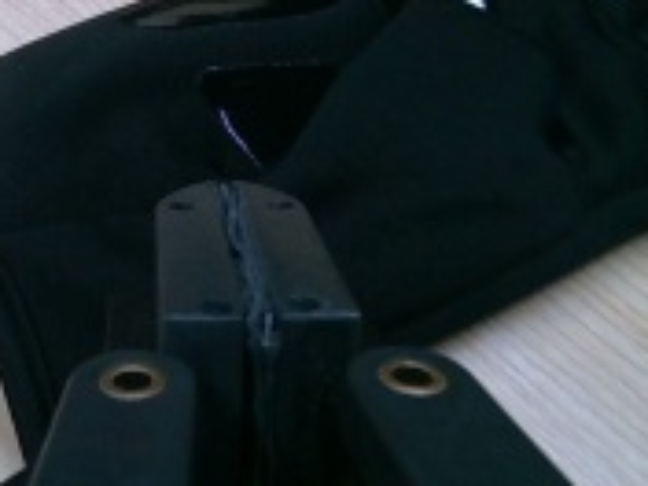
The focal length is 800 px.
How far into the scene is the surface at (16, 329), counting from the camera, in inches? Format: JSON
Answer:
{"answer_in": 4.3}
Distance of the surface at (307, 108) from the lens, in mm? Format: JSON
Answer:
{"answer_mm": 155}
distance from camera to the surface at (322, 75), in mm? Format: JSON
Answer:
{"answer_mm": 159}
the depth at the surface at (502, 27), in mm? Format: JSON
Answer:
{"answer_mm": 174}
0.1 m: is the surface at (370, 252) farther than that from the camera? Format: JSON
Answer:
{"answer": true}
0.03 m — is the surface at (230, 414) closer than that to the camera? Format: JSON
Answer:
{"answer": false}
